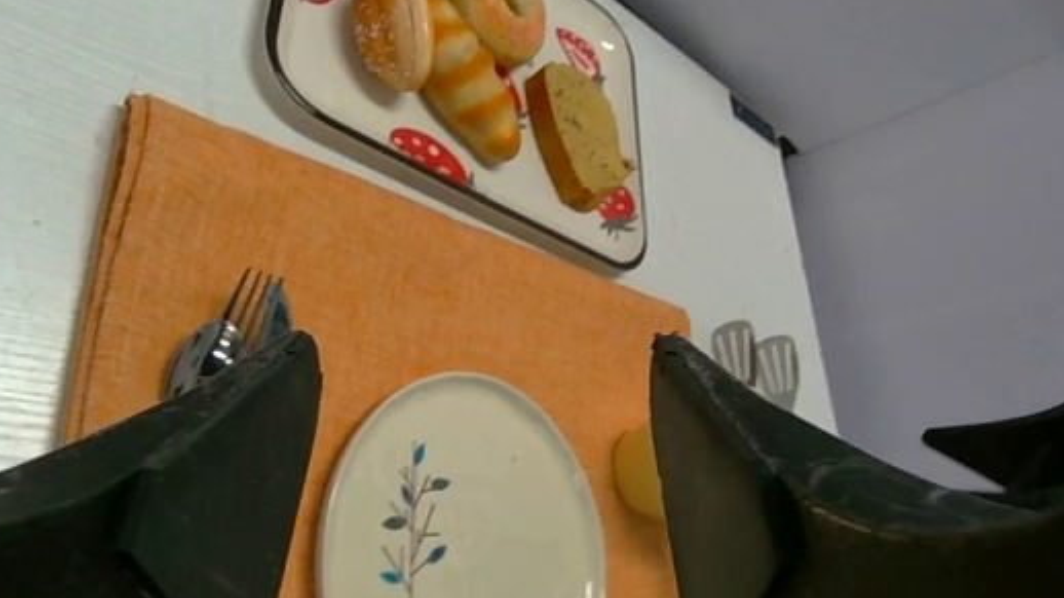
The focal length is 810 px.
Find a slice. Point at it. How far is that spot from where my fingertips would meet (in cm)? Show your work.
Where the fingertips would meet: at (481, 351), depth ≈ 14.9 cm
Slice: at (574, 120), depth ≈ 63.3 cm
Ahead = object depth − fingertip depth = 63.3 − 14.9 = 48.4 cm
Right of the fingertips ≈ 5.5 cm
Down from the fingertips ≈ -12.7 cm
Distance = √(ahead² + right² + down²) = √(48.4² + 5.5² + (-12.7)²) = 50.3 cm
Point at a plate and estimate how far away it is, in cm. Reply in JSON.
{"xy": [459, 572], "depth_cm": 42.9}
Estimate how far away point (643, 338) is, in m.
0.62
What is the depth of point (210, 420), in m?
0.10
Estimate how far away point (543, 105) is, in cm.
62.3
